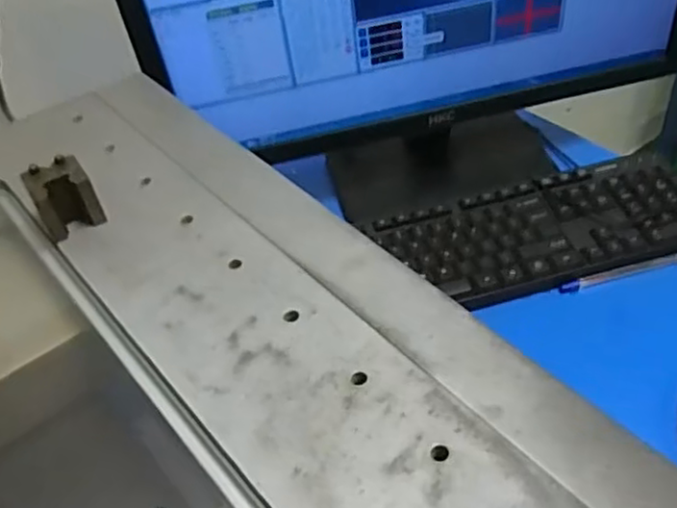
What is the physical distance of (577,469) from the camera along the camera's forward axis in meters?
0.263

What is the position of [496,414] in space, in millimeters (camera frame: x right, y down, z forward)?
(66, 66, 283)

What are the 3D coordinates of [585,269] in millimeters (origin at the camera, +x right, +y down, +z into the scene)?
(211, 14, 581)

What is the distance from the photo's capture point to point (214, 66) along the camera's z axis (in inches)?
22.83

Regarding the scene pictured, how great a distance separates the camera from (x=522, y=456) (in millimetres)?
267

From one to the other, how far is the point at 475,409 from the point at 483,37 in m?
0.423

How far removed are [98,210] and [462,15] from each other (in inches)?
14.30

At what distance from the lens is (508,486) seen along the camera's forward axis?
26.0 centimetres

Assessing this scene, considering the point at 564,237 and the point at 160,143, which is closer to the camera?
the point at 160,143

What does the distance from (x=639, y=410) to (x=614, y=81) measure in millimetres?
338

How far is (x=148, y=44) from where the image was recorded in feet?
1.827

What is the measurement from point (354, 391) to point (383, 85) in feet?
1.280

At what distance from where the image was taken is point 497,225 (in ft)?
2.053

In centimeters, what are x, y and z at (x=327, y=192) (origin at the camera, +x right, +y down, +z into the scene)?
(-1.1, -6.3, 72.0)

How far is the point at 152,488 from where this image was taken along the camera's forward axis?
0.381 meters

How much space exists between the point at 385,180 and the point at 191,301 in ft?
1.347

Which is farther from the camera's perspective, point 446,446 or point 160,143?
point 160,143

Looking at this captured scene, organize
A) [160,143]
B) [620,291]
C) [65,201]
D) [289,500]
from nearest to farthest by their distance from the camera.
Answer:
[289,500]
[65,201]
[160,143]
[620,291]

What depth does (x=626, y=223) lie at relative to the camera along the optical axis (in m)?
0.609

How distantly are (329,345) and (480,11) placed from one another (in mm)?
397

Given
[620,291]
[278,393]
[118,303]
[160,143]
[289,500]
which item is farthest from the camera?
[620,291]

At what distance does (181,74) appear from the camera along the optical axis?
579 mm

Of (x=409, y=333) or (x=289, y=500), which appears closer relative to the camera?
(x=289, y=500)
